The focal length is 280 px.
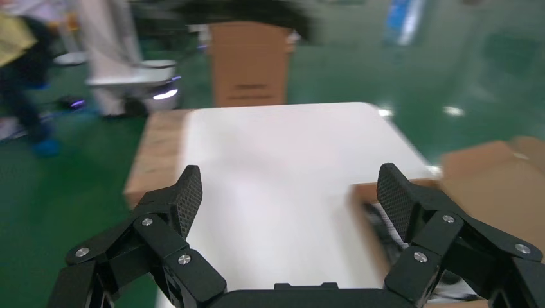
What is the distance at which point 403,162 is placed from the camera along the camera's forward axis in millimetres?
656
